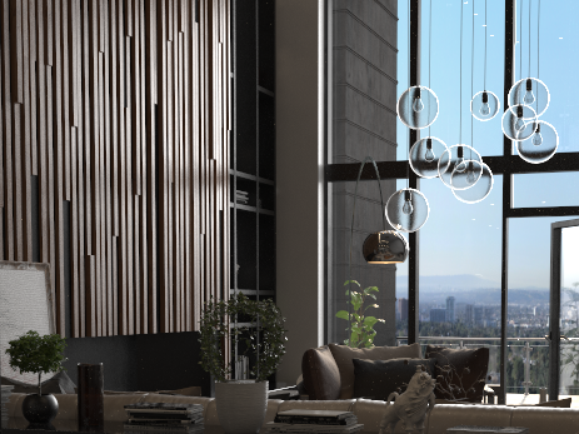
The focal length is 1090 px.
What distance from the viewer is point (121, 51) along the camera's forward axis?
7448 mm

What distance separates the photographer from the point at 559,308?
33.9 feet

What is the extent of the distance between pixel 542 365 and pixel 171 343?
7165mm

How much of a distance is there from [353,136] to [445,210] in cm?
114

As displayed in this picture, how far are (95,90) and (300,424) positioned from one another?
11.8 ft

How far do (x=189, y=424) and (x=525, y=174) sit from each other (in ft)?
20.5

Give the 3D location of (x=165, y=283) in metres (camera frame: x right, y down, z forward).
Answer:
(-0.89, 0.48, 7.87)

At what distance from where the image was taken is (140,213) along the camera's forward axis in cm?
763

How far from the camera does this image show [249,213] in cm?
1005

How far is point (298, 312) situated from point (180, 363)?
2012mm

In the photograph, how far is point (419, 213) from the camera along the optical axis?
236 inches

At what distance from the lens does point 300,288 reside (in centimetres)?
1034

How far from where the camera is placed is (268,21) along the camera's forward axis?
10.6 meters

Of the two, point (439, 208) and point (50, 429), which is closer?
point (50, 429)

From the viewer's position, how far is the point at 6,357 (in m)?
5.95

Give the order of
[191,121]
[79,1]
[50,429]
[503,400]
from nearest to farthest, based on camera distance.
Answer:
[50,429]
[79,1]
[191,121]
[503,400]

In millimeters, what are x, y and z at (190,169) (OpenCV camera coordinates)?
(-746, -348, 8398)

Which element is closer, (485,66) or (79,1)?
(79,1)

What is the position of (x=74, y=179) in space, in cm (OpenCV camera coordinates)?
(-132, -22, 683)

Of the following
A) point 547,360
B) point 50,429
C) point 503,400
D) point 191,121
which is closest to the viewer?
point 50,429

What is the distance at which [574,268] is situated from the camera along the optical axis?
10.1 meters

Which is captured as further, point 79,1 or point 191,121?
point 191,121

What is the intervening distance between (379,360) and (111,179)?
101 inches
